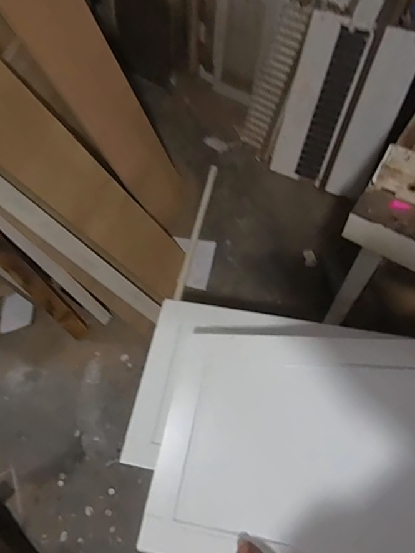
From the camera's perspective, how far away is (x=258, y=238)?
5.324 feet

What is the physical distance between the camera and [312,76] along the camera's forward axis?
1.552 metres

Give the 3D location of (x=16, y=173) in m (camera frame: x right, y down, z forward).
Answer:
(-0.515, -0.278, 1.041)

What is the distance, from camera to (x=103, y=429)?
135.4cm

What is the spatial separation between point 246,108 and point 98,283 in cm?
124.6

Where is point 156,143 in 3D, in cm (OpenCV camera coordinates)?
(-21.4, -56.0, 160.1)

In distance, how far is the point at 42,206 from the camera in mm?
1105

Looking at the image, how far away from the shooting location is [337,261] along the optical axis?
1531 mm

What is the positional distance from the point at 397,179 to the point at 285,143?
108.1cm

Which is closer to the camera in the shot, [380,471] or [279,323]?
[380,471]

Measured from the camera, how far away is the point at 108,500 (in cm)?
125.2

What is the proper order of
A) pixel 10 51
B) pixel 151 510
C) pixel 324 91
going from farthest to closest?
pixel 324 91
pixel 10 51
pixel 151 510

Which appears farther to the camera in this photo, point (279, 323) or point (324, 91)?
point (324, 91)

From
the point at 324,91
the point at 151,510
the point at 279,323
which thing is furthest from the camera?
the point at 324,91

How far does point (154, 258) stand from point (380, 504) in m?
1.201

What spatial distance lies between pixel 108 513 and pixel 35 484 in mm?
281

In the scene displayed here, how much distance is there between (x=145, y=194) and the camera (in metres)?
1.646

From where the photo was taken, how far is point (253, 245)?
64.00 inches

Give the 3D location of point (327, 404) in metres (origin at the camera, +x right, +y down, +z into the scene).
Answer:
(0.201, 0.214, 0.625)

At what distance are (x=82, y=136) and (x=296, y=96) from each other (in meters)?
0.920

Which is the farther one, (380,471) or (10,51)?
(10,51)

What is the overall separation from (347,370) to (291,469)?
187 mm

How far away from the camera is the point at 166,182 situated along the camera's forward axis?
1670mm
